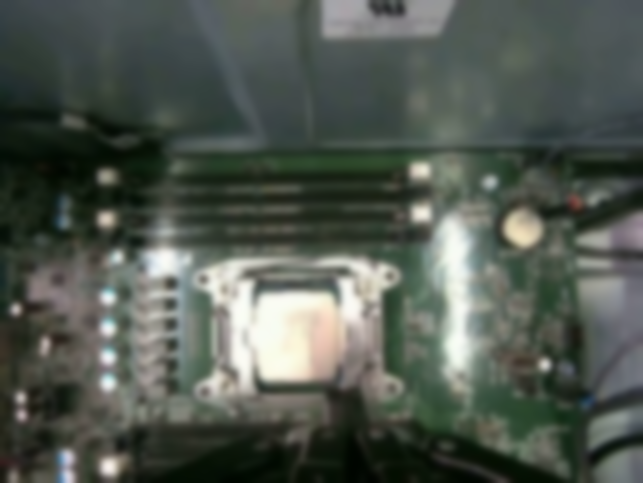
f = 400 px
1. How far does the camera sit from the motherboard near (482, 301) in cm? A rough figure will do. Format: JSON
{"result_cm": 20}
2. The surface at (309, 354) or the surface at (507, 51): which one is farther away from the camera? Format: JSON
{"result": "surface at (309, 354)"}
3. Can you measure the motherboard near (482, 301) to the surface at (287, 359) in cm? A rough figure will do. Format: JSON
{"result_cm": 10}
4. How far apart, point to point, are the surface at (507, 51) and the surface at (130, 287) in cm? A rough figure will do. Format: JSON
{"result_cm": 19}
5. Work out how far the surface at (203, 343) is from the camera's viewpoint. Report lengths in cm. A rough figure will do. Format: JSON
{"result_cm": 20}
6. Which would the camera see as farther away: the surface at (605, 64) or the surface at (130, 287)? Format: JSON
{"result": "surface at (130, 287)"}
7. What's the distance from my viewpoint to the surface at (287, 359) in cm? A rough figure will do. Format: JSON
{"result_cm": 19}
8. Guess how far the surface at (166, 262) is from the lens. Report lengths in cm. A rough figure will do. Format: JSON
{"result_cm": 20}
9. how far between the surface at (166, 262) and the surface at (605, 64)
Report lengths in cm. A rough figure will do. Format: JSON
{"result_cm": 19}
